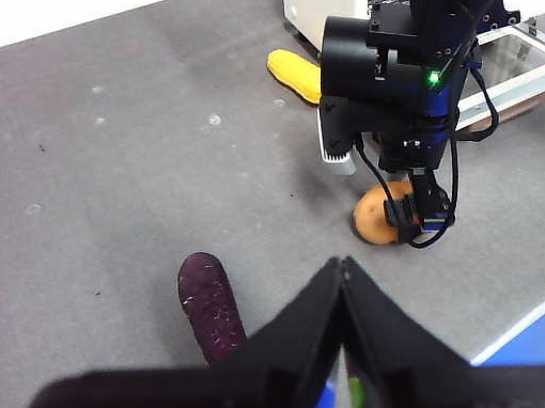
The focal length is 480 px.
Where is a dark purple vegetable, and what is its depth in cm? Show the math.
Location: (208, 304)
Edge pixels: (185, 314), (234, 297)
Span in the image = √((234 - 185)² + (314 - 297)²) = 52 px
Actual span ≈ 4.4 cm
Distance from the camera = focal length · actual span / span in the image = 480 · 4.4 / 52 = 40.6 cm
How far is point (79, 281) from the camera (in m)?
0.481
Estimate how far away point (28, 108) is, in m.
0.659
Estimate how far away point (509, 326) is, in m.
0.452
